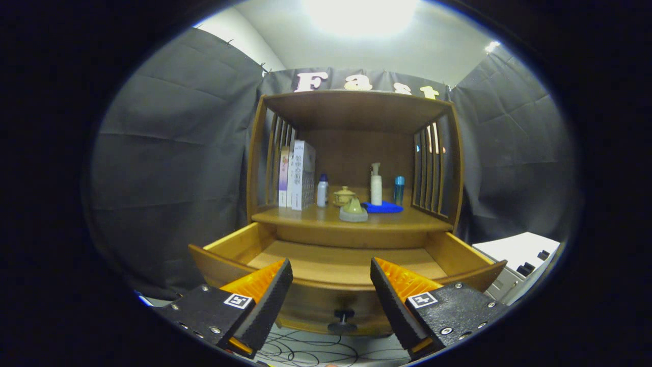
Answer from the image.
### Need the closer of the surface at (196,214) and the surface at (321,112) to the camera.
Should be the surface at (321,112).

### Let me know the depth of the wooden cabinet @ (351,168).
That's 70.4 centimeters.

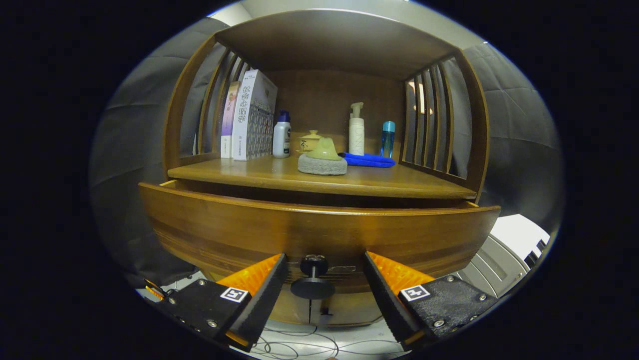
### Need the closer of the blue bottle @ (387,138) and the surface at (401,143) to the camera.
Should be the blue bottle @ (387,138).

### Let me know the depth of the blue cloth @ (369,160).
That's 36.9 centimeters.

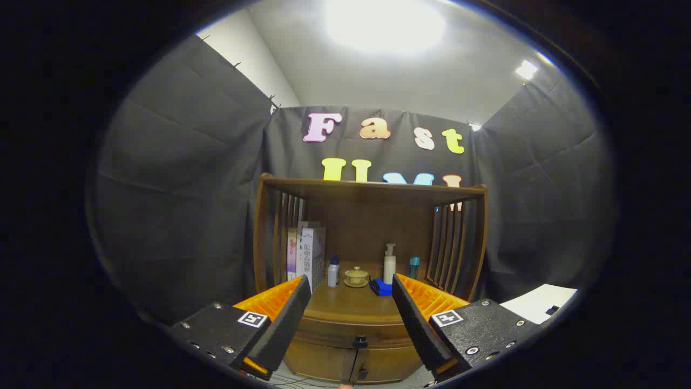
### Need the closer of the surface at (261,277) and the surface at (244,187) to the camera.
Should be the surface at (261,277).

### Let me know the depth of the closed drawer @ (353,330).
That's 30.9 centimeters.

